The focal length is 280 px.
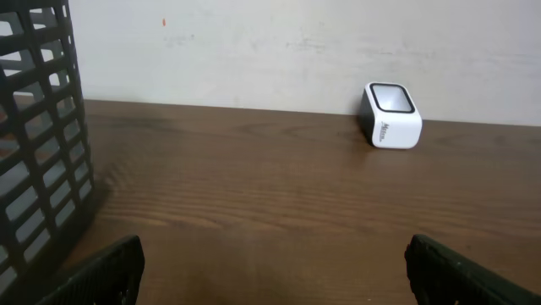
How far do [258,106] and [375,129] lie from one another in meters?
0.25

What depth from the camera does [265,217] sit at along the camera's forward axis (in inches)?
13.21

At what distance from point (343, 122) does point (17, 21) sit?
514 mm

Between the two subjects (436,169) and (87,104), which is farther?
(87,104)

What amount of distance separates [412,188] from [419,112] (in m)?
0.29

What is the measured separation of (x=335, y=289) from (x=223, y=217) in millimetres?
147

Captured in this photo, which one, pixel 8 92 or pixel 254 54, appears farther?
pixel 254 54

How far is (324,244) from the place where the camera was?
309 mm

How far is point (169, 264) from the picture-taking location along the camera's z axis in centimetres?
27.2

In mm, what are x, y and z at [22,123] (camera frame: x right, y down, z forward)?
(-182, -22, 197)

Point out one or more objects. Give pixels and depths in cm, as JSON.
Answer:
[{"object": "scanner", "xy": [390, 114], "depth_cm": 47.5}]

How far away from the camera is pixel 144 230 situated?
30.6 centimetres

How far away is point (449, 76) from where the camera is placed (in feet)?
1.91

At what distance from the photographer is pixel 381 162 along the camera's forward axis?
1.511 ft

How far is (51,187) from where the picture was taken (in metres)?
0.24

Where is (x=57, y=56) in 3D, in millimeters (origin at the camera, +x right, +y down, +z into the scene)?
(-186, -83, 234)

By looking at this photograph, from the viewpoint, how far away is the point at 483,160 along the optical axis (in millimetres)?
492

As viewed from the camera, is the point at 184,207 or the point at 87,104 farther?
the point at 87,104
